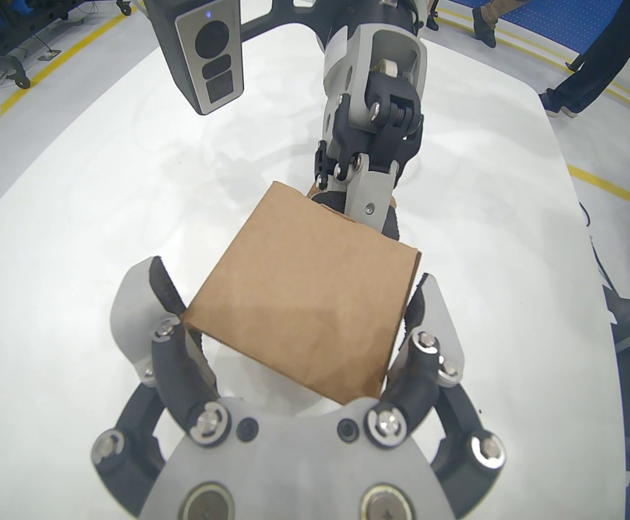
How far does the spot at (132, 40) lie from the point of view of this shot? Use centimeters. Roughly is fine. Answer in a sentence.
In camera coordinates, the spot at (132, 40) has a depth of 139cm.
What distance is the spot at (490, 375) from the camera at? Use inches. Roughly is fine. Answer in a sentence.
The spot at (490, 375) is at a depth of 7in.
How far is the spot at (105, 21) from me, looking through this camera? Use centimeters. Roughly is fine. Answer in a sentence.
The spot at (105, 21) appears at a camera distance of 149cm.
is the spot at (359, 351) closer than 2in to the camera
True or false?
false
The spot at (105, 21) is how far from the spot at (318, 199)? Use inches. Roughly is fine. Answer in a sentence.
Taking depth into account, the spot at (318, 199) and the spot at (105, 21) are 103in apart.
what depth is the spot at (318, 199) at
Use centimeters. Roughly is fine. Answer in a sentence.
The range from the camera to the spot at (318, 199) is 14cm.
